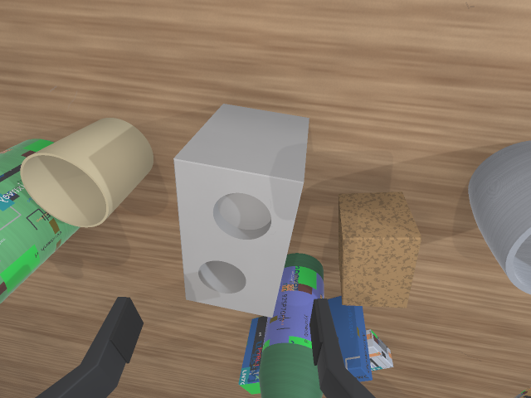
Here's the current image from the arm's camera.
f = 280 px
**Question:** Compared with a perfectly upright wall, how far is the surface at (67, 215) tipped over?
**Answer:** 1 deg

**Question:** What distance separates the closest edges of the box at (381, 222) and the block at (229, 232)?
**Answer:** 0.032 metres

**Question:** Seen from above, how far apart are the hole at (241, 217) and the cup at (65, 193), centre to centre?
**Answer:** 0.110 metres

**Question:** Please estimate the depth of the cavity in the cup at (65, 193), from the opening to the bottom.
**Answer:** 0.053 metres

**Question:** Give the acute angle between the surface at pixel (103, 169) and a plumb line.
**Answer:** 1 deg

